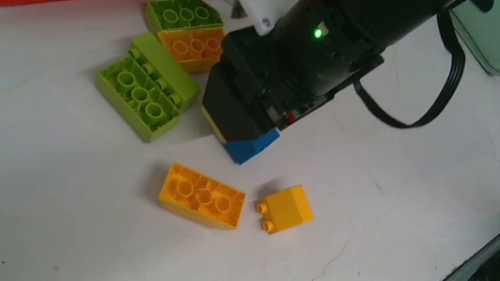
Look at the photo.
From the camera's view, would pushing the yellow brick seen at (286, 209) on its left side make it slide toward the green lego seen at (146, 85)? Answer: No
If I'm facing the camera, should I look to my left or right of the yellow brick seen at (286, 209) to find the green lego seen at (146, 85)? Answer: Right
